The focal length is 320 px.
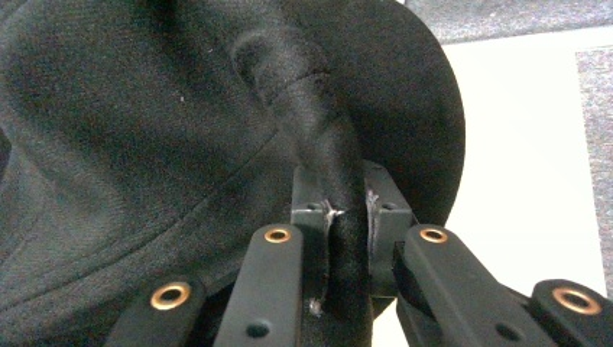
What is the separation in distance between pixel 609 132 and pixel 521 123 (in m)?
0.712

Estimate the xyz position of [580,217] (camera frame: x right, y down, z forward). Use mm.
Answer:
(247, 40, 281)

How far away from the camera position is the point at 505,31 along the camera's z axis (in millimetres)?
1035

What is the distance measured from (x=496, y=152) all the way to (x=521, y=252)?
0.110 metres

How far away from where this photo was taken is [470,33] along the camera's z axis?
3.599 feet

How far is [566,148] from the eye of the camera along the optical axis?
0.309 metres

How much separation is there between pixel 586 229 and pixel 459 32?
3.464 ft

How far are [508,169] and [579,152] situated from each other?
60 mm

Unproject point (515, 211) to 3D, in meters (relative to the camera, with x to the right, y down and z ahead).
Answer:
(0.207, 0.038, 0.308)

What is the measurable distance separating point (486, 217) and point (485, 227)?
1.1cm

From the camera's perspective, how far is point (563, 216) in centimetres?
28.8

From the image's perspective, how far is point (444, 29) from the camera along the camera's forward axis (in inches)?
45.64

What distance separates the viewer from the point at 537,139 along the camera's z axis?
0.327 metres

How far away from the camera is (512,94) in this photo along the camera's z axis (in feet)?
1.191

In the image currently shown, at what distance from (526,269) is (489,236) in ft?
0.134

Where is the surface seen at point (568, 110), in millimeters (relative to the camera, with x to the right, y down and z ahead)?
(274, -65, 324)

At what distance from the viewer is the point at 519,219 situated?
0.995 feet

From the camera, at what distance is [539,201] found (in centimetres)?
30.2
